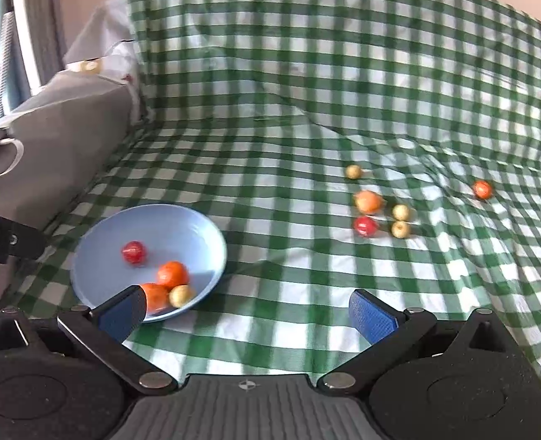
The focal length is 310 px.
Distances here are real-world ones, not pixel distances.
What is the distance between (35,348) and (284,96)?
2.189 ft

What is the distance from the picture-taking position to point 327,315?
336 mm

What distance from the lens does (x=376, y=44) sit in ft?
1.94

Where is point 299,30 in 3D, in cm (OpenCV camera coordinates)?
(7.0, -41.5, 59.5)

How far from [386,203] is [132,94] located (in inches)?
20.91

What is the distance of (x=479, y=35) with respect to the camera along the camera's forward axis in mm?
526

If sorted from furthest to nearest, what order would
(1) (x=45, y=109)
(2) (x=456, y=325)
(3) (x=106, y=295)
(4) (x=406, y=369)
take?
(1) (x=45, y=109) → (3) (x=106, y=295) → (2) (x=456, y=325) → (4) (x=406, y=369)

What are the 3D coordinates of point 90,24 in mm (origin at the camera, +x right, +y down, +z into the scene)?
(-468, -522, 603)

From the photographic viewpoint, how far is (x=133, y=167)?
54.8 cm

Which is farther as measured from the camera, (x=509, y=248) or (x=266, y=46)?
(x=266, y=46)

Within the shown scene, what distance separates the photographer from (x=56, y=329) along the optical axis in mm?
72

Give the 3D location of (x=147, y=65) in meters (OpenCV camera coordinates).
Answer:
(-0.279, -0.359, 0.617)

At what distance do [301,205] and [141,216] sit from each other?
0.798ft

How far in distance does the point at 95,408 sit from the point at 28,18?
39.78 inches

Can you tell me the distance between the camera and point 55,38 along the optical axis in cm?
75.4

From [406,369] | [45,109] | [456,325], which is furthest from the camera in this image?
[45,109]

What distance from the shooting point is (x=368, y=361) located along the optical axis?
66mm

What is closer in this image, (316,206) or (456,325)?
(456,325)

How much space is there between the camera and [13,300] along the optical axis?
0.954ft

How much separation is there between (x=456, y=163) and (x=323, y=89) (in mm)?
338

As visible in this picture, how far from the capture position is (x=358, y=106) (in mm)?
654

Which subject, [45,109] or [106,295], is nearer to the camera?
[106,295]

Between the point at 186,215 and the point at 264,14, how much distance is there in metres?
0.49
